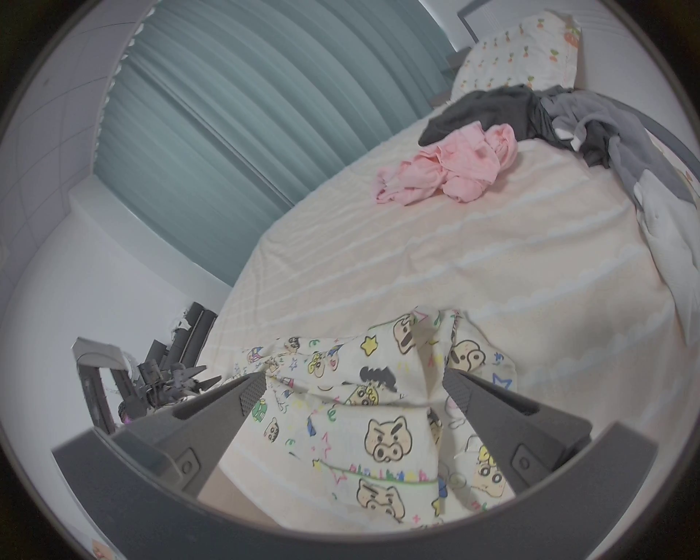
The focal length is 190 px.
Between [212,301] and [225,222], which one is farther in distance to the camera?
[212,301]

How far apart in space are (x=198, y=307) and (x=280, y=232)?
1.85 m

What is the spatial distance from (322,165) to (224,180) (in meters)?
0.88

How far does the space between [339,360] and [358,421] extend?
0.08 m

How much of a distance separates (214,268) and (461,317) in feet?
8.92

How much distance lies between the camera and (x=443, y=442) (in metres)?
0.13

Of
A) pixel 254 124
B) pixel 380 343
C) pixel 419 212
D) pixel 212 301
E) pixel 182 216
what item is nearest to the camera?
pixel 380 343

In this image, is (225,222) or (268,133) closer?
(268,133)

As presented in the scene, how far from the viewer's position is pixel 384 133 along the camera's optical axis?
109.8cm

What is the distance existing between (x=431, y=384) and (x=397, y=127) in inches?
59.01

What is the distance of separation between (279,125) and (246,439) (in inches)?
64.83

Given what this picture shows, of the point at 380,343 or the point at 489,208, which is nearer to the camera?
the point at 380,343

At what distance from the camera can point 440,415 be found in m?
0.15

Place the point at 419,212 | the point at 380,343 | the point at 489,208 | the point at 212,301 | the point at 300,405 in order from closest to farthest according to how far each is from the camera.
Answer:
the point at 380,343
the point at 300,405
the point at 489,208
the point at 419,212
the point at 212,301

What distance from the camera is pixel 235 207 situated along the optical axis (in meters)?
1.54

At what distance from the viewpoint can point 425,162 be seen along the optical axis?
312mm

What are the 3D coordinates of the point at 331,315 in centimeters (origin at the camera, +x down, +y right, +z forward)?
(6.5, -3.3, 34.4)

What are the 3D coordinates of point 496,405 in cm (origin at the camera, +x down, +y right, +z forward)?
(4.4, 5.2, 4.8)

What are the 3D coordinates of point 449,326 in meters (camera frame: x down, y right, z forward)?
(0.045, 0.098, 0.169)

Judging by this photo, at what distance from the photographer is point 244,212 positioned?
157.9 cm

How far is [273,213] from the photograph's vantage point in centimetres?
159.2

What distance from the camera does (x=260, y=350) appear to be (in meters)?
0.40

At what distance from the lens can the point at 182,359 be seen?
1.62 meters
